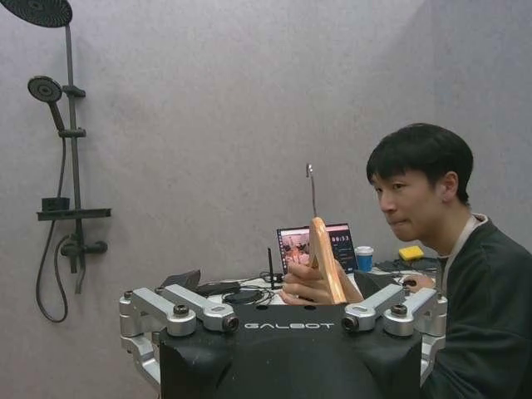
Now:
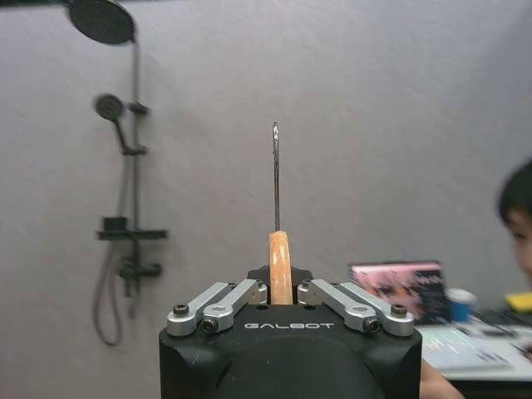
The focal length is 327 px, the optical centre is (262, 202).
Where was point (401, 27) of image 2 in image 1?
[316, 27]
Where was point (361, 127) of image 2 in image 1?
[285, 113]
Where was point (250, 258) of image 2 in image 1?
[191, 234]
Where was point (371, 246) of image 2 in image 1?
[295, 215]
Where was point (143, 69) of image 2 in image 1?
[77, 52]
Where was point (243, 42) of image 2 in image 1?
[177, 32]
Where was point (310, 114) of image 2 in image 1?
[241, 101]
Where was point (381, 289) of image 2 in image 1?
[300, 246]
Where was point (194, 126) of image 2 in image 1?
[132, 110]
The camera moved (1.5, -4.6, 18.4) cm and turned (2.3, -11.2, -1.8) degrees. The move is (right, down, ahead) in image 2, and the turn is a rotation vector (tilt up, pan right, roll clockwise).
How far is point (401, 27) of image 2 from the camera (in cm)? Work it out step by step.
In image 1: (316, 27)
Lens distortion: small
With the camera's turn undone = (316, 27) rotated by (-2.3, 11.2, 1.8) degrees = (388, 37)
Parallax in x = 388 - 401 = -13 px
Pixels from centre = 388 - 262 = 126 px
Depth = (focal length * move right - pixels from centre * move ahead) / parallax = (327 * 1.5 - 126 * 18.4) / (-13) = (490.5 - 2318.4) / (-13) = -1827.9 / (-13) = 140.6 cm
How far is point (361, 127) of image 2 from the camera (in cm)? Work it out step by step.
In image 1: (285, 113)
Lens distortion: small
With the camera's turn undone = (285, 113) rotated by (-2.3, 11.2, 1.8) degrees = (353, 126)
Parallax in x = 353 - 361 = -8 px, too small to triangulate
Depth: about 141.7 cm
